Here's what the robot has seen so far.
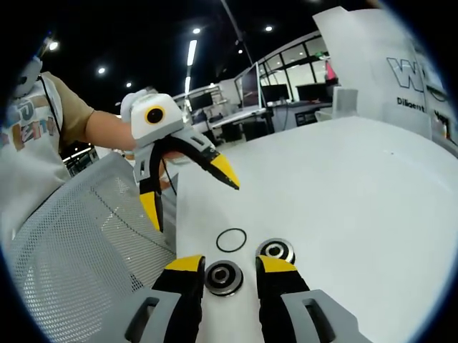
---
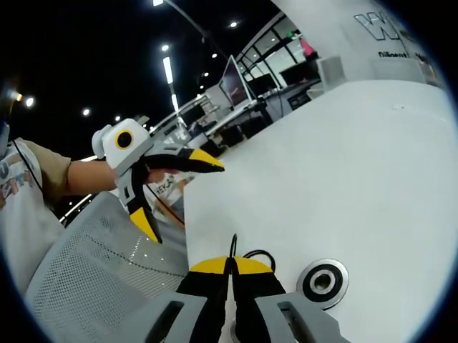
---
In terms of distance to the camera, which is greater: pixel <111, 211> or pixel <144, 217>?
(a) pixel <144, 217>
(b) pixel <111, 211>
b
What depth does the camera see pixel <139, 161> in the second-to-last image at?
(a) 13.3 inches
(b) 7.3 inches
b
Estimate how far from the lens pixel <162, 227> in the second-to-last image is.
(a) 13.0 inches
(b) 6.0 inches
b
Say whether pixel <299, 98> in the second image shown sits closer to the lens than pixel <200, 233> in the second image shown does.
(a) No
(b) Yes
a
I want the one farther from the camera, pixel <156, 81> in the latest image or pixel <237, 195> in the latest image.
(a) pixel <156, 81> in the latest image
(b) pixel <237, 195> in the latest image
a
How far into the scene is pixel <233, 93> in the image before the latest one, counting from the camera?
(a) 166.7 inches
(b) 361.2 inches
a
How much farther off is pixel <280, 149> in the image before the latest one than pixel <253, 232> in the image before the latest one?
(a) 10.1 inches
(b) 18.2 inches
a
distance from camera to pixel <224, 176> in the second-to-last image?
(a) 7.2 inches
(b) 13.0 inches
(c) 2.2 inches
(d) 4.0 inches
a
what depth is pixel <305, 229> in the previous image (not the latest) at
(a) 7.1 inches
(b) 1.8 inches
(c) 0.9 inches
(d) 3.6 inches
a
